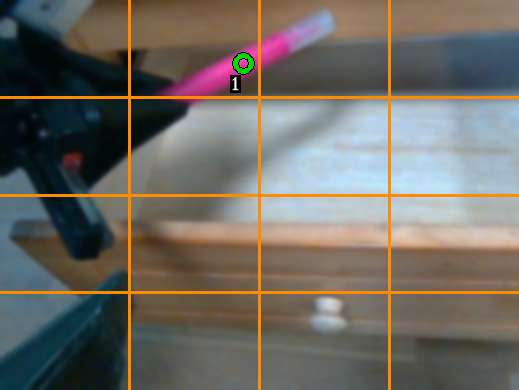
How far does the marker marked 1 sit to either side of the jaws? left 3.7 centimetres
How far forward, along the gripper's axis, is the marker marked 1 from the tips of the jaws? 22.5 centimetres
